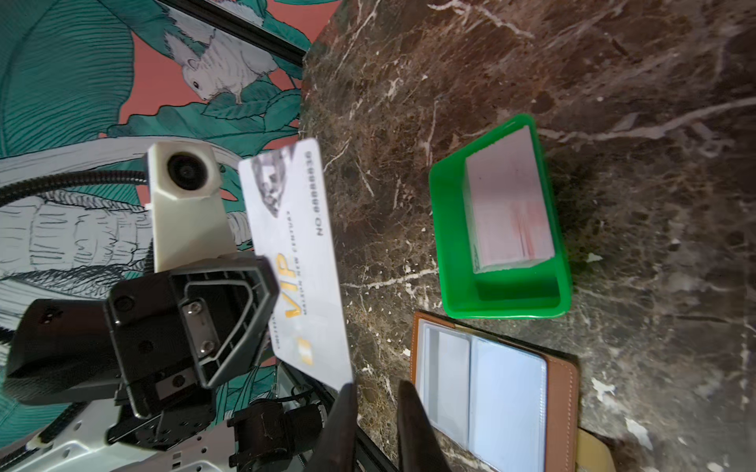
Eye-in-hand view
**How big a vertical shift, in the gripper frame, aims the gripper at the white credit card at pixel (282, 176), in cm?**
up 6.3cm

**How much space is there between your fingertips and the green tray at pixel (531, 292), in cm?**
17.1cm

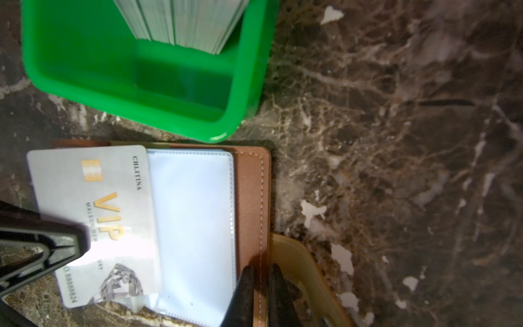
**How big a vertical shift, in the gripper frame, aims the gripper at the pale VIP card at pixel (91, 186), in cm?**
up 3.3cm

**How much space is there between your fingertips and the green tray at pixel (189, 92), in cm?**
9.6cm

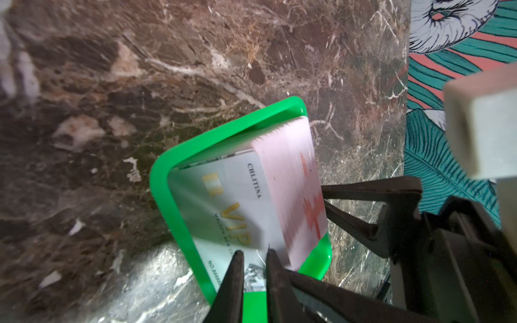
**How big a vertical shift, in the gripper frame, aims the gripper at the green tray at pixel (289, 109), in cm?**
up 6.3cm

